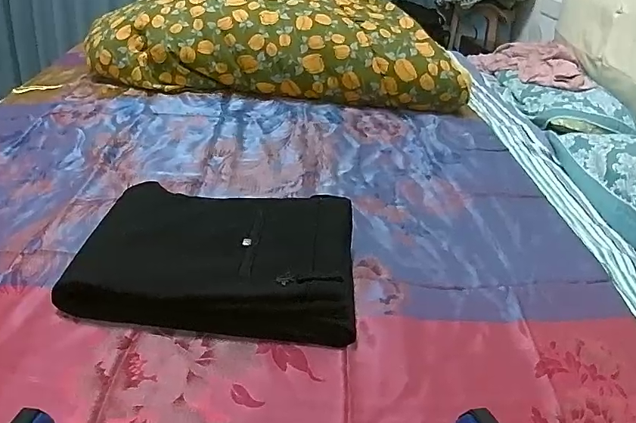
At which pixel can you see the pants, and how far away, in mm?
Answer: [222, 269], 478 mm
